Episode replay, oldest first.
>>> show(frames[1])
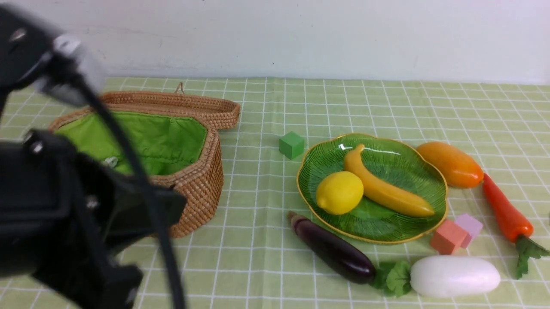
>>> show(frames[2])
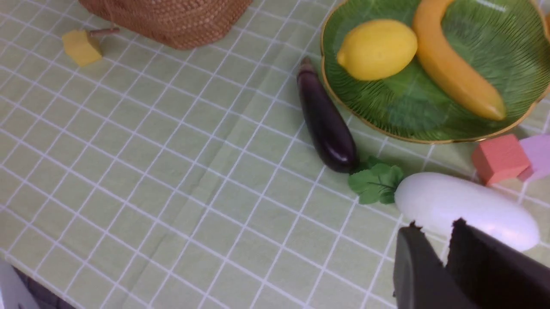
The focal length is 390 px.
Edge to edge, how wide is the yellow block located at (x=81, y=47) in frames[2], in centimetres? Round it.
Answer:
I'd put it at 5 cm.
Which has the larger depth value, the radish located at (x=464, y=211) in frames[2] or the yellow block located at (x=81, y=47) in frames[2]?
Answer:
The yellow block, it's more distant.
